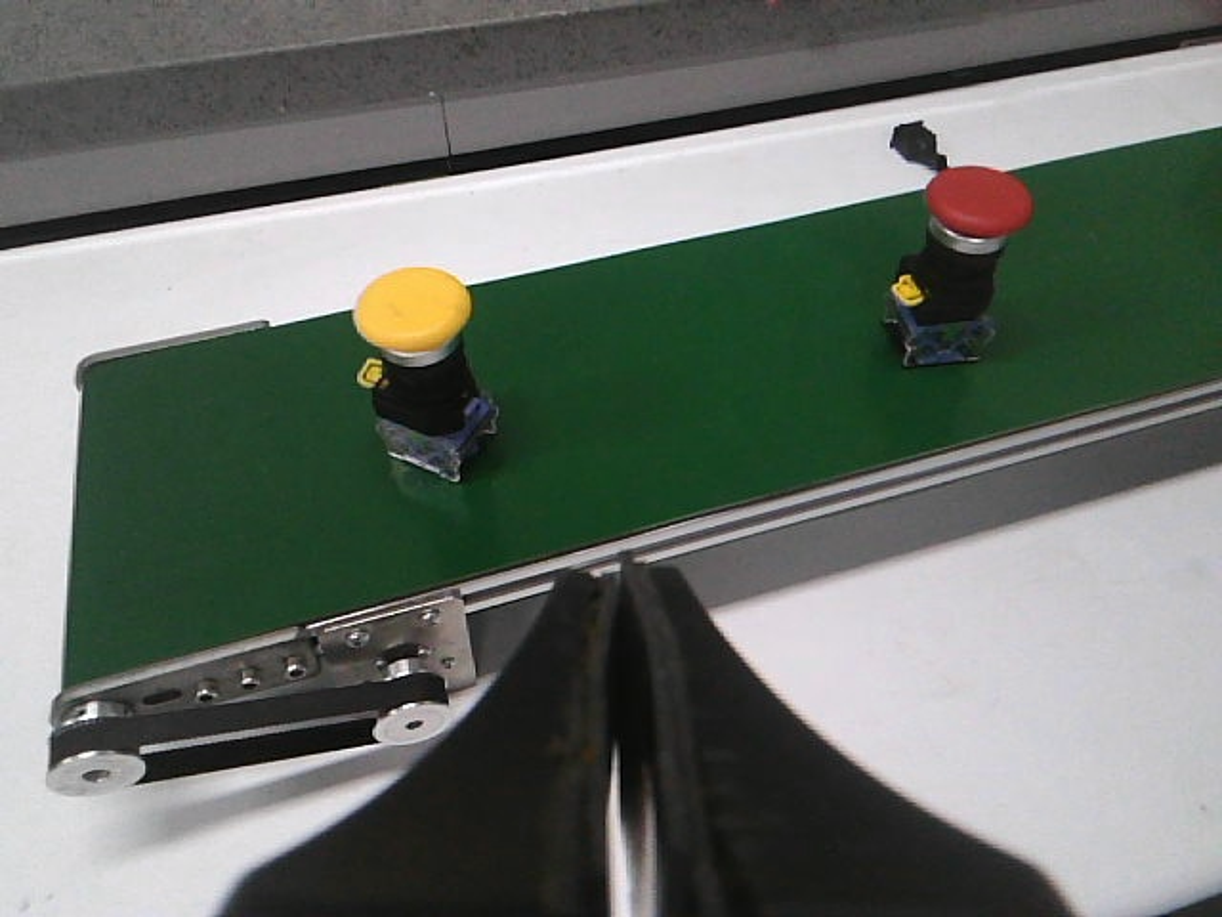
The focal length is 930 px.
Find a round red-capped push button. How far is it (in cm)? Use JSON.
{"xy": [978, 201], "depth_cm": 33.7}
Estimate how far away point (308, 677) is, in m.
0.320
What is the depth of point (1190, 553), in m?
0.407
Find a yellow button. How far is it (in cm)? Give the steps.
Pixel: (413, 310)
Edges: (354, 310), (470, 310)
Apparent size = 470 - 354 = 116 px
Physical size ~ 3.7 cm
Depth = focal length * physical size / apparent size = 930 * 3.7 / 116 = 29.7 cm
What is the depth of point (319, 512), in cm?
34.3
